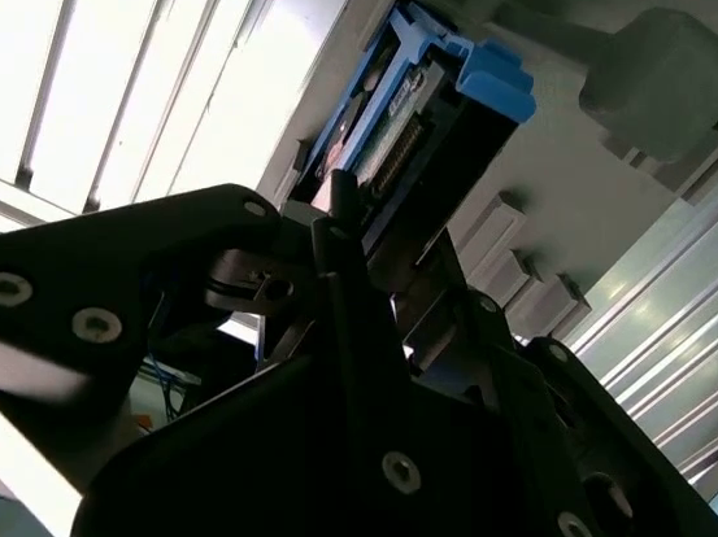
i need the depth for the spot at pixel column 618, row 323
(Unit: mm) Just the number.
339
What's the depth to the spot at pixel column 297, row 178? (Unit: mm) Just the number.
255
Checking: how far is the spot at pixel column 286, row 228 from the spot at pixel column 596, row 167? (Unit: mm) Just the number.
218
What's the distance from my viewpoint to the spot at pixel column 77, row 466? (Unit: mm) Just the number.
63
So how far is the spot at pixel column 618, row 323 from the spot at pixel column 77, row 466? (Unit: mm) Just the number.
344
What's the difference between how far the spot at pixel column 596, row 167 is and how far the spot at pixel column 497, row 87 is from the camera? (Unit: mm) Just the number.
167
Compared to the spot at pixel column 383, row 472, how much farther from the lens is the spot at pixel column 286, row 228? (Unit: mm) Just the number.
52
